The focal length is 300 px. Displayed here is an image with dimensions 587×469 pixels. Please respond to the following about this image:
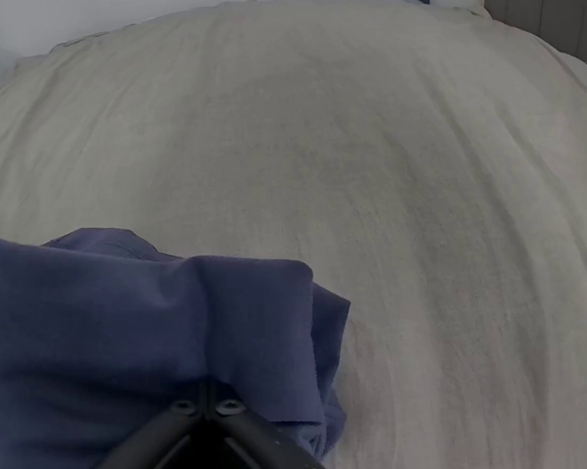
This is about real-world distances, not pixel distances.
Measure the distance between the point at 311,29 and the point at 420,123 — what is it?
0.299 meters

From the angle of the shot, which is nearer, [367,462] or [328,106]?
[367,462]

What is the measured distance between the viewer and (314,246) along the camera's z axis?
6.85 inches

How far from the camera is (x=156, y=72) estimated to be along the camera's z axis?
33.8 cm

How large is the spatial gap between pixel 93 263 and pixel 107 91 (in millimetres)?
347

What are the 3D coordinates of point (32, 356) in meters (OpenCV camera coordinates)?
(-0.088, 0.043, 0.071)

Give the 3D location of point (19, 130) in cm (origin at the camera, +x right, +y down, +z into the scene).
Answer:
(-37.1, -16.0, 28.7)

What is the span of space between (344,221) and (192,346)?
121 mm

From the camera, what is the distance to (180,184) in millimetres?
203

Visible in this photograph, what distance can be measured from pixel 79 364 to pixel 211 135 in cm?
20.4

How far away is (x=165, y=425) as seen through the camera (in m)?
0.066

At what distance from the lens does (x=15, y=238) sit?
0.170m

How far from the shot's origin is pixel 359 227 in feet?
0.598

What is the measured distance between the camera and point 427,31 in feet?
1.444

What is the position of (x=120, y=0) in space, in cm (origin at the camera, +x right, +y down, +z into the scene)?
(-53.4, -85.2, 74.0)

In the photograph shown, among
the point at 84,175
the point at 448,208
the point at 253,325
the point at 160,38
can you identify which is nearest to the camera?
the point at 253,325

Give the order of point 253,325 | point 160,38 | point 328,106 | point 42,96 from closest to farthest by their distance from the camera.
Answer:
point 253,325 < point 328,106 < point 42,96 < point 160,38

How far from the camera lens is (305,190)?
0.199 meters

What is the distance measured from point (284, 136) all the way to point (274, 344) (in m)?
0.180

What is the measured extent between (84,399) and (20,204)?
0.228 meters

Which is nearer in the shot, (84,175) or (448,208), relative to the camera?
(448,208)

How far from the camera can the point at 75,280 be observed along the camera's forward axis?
8.5cm

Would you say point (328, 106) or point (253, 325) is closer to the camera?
point (253, 325)
